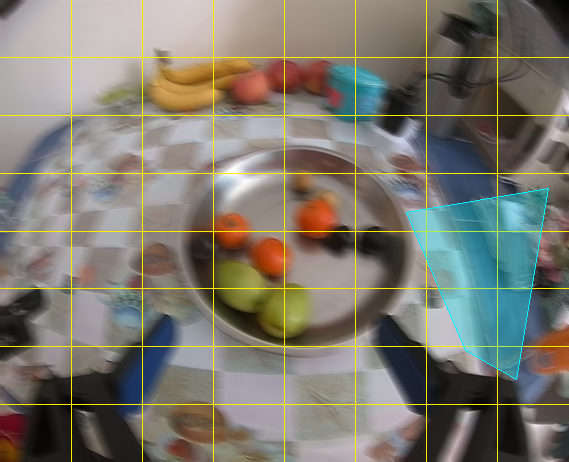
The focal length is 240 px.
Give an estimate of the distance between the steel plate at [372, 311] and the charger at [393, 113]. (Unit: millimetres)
approximately 274 mm
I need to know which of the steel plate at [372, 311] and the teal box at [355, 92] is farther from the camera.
the teal box
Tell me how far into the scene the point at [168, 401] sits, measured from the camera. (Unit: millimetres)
approximately 155 mm
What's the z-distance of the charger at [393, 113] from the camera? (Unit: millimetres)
approximately 292 mm
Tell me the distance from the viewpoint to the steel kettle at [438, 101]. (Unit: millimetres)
approximately 345 mm
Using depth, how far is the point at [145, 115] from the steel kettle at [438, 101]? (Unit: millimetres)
approximately 591 mm
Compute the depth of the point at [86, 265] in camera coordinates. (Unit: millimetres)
approximately 223 mm
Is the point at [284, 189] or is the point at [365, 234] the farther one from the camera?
the point at [284, 189]
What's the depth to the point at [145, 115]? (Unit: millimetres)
approximately 399 mm
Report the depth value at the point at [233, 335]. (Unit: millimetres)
approximately 166 mm
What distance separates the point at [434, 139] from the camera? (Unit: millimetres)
approximately 381 mm
